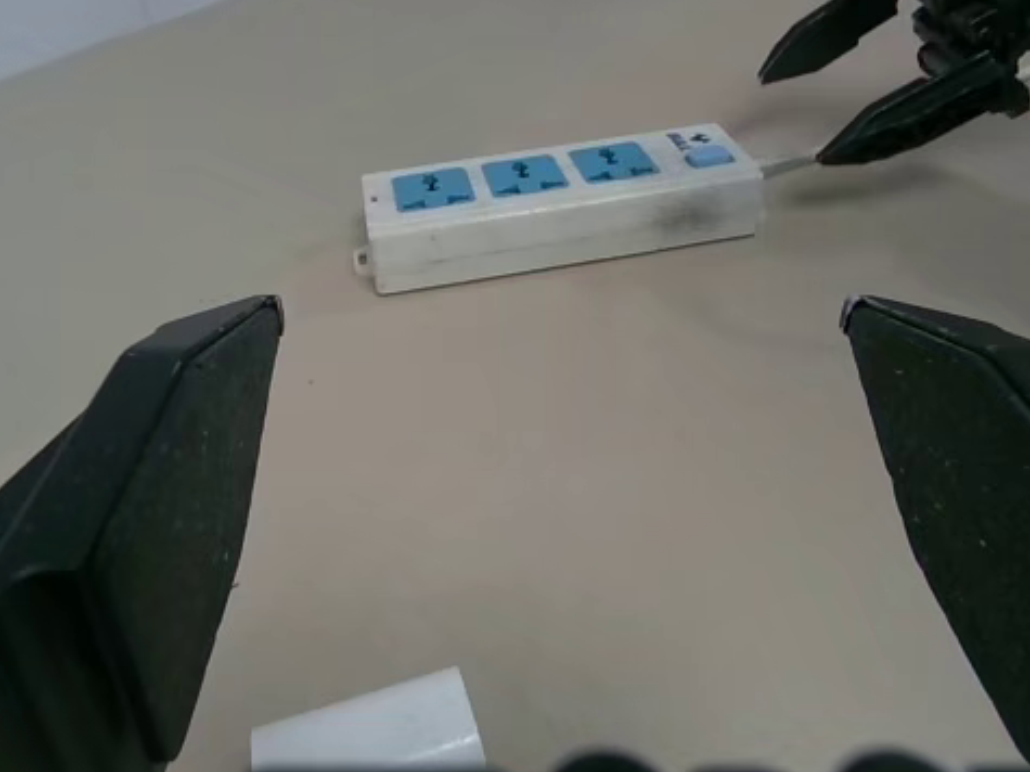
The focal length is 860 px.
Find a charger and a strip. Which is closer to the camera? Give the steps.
Charger: at (371, 744), depth: about 18.4 cm
Strip: at (556, 198), depth: about 36.7 cm
Compare the depths: 18.4 < 36.7
Closer: charger
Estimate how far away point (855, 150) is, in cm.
36.1
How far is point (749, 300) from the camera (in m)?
0.341
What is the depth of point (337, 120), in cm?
51.9
